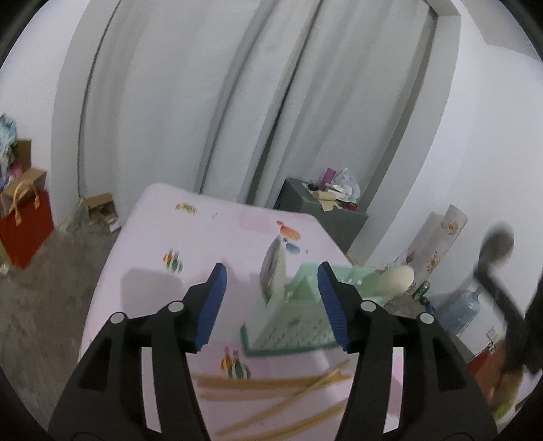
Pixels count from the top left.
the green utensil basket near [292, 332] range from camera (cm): 22.7
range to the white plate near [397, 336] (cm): white plate not found
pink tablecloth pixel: [190, 237]
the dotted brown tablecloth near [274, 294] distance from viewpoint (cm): not visible
